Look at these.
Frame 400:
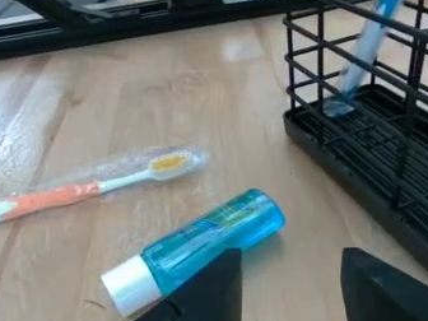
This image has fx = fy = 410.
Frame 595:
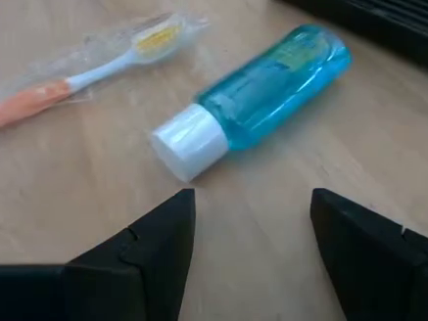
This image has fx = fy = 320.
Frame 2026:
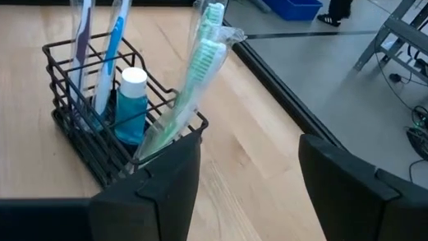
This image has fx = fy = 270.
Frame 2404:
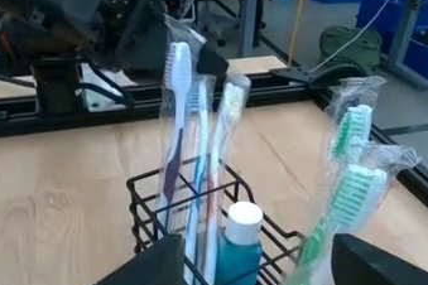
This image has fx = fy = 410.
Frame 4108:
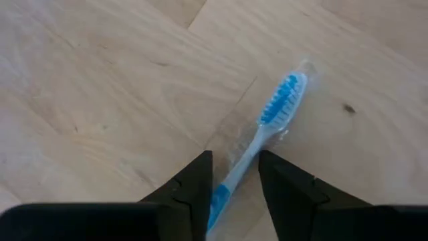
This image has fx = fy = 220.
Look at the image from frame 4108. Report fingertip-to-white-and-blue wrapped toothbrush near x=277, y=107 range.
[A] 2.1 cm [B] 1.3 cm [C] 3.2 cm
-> [C] 3.2 cm
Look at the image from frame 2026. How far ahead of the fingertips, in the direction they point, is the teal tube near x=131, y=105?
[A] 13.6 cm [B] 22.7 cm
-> [A] 13.6 cm
